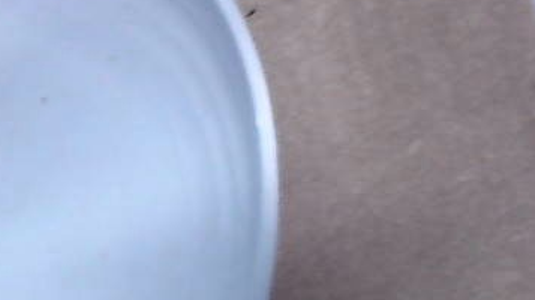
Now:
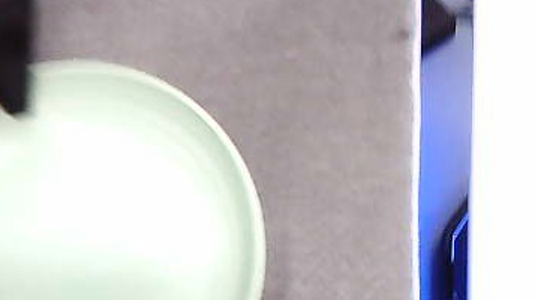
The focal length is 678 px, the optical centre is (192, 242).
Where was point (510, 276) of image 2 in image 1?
out of view
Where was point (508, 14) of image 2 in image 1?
out of view
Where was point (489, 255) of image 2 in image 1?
out of view
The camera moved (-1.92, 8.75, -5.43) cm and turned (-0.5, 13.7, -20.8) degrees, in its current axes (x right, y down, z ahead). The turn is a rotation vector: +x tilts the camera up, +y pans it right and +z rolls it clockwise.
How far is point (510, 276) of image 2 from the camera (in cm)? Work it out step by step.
In image 1: out of view, so can't triangulate
Depth by eye ≈ 33.3 cm
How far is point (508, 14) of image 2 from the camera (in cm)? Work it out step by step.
In image 1: out of view, so can't triangulate
Depth by eye ≈ 36.2 cm
